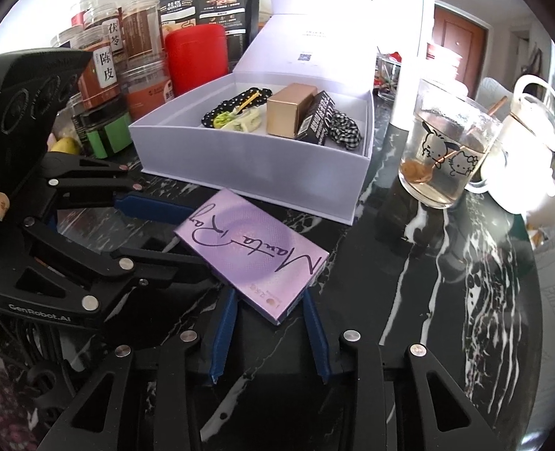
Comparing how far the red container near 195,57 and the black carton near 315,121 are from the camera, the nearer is the black carton.
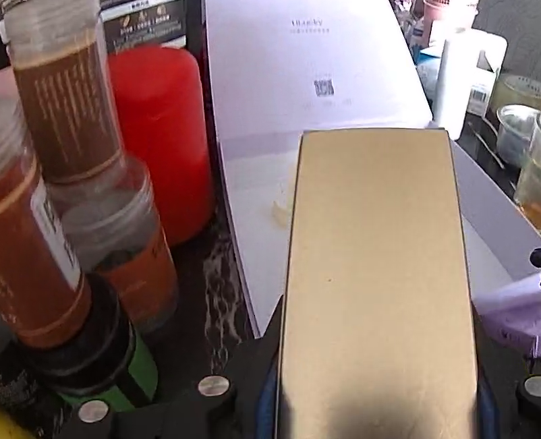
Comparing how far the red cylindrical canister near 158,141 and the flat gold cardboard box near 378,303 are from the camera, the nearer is the flat gold cardboard box.
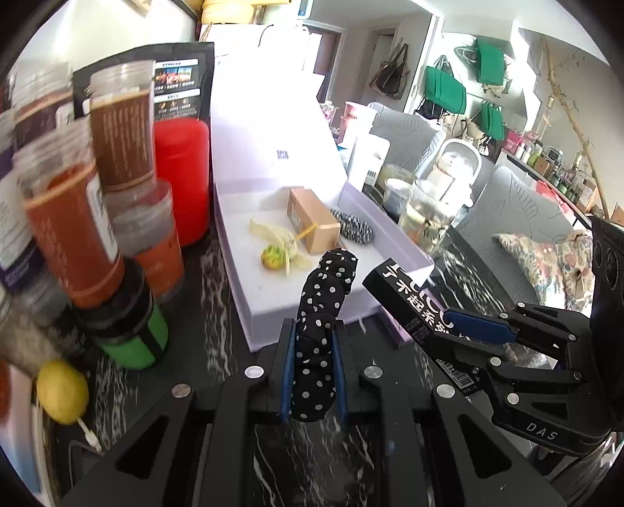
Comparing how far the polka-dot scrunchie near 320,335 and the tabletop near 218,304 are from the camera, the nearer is the polka-dot scrunchie.
